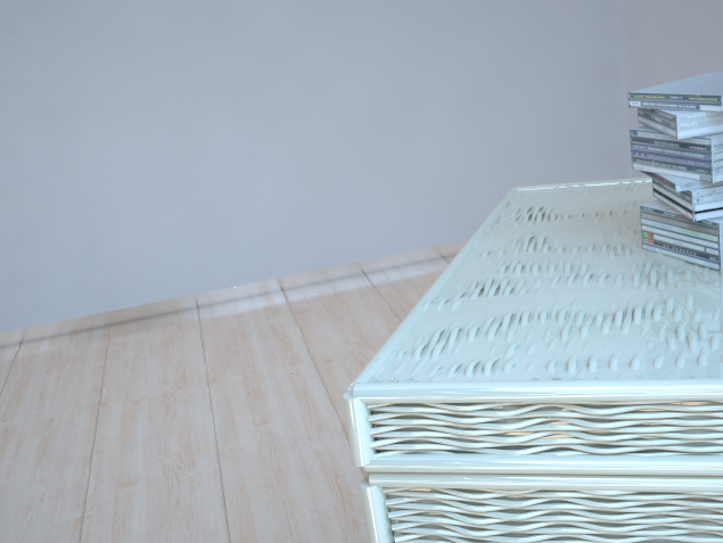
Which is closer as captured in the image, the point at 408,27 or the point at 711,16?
the point at 711,16

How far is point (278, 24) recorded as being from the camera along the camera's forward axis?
2.83 metres

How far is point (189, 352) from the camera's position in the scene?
260 cm

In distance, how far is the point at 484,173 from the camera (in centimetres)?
304

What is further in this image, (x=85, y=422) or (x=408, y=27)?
(x=408, y=27)

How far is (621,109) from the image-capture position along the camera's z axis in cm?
307

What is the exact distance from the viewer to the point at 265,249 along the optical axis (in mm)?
2972

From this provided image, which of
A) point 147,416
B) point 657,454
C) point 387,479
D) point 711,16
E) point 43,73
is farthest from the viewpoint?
point 43,73

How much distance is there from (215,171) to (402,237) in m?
0.58

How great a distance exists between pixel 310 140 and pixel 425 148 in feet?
1.12

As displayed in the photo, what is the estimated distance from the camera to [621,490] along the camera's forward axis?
2.64 feet

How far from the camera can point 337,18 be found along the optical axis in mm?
2853

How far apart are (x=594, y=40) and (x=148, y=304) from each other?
152 centimetres

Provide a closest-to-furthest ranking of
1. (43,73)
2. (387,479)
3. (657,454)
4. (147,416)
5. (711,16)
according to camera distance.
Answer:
(657,454), (387,479), (147,416), (711,16), (43,73)

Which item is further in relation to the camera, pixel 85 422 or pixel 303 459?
pixel 85 422

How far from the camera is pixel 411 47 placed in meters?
2.91

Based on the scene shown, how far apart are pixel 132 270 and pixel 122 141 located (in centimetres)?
36

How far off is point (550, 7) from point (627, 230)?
1.91m

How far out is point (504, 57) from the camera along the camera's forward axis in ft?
9.73

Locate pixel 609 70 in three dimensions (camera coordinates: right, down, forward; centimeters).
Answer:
(75, -61, 304)

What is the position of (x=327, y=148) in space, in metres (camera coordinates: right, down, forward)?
(-0.10, -0.35, 2.93)

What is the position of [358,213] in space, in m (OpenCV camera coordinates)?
(-0.01, -0.17, 3.00)

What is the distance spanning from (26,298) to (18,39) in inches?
27.6
